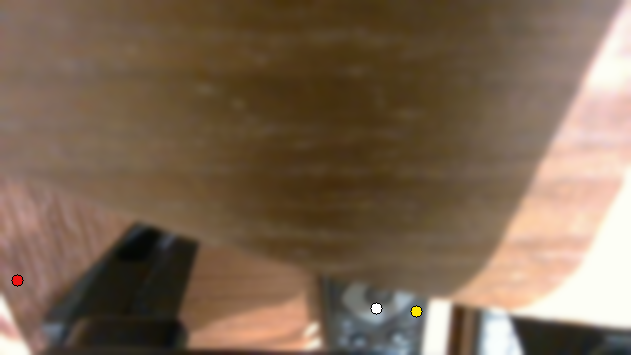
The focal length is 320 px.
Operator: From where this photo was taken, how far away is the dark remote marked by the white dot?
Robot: 5.4 inches
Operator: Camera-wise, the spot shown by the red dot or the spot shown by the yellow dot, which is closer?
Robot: the spot shown by the red dot
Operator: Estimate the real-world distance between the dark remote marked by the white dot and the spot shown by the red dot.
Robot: 4.6 inches
